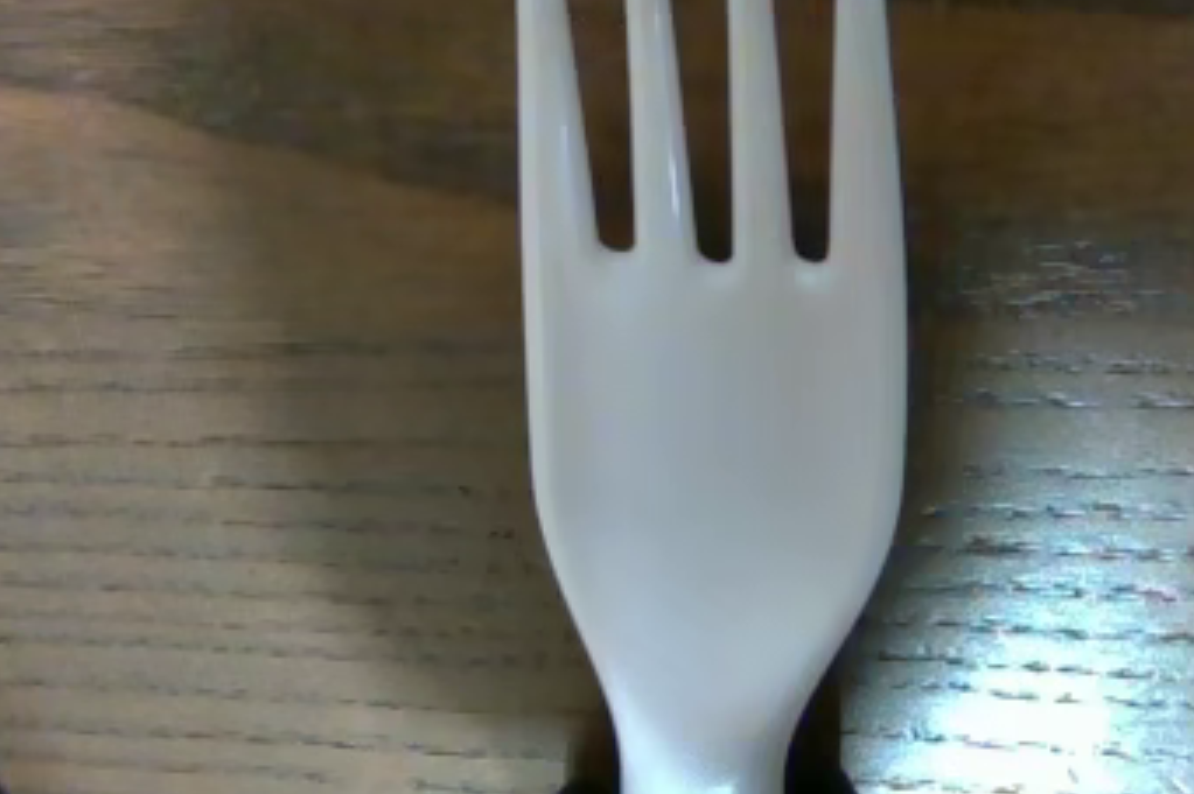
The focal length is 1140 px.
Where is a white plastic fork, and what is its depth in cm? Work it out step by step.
Location: (719, 369)
Edges: (534, 460), (902, 446)
Span in the image = √((902 - 534)² + (460 - 446)²) = 368 px
Actual span ≈ 2.6 cm
Depth = focal length · actual span / span in the image = 1140 · 2.6 / 368 = 8.1 cm
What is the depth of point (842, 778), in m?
0.09
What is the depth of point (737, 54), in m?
0.07
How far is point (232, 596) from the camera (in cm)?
9.2
